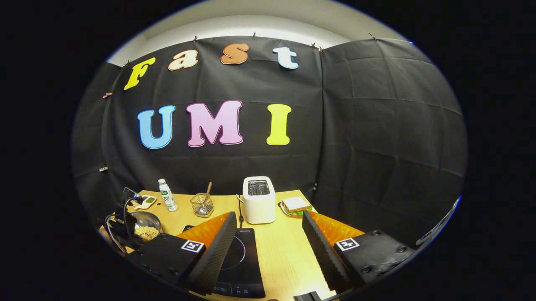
### Set the gripper width for the white toaster: how wide is it?
0.114 m

### How far off is the white toaster near (257, 188) from the sandwich near (295, 205)?
0.187 m

